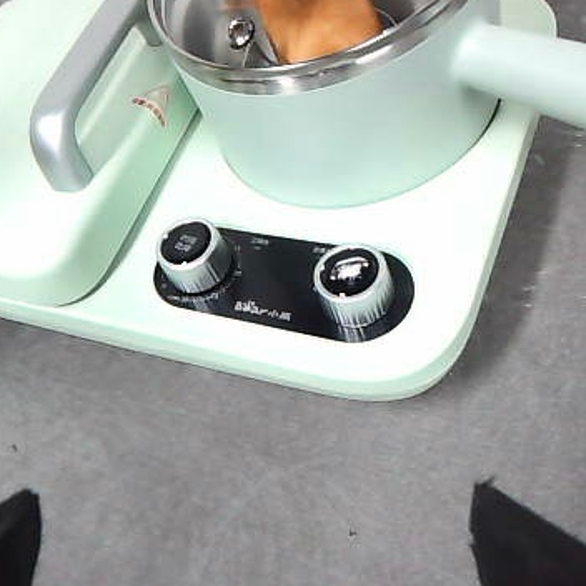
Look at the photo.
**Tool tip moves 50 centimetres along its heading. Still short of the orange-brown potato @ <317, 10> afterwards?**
No

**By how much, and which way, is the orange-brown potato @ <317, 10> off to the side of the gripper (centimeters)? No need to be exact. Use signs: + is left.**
-3

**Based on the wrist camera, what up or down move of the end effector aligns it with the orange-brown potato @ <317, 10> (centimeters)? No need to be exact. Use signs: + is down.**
-8

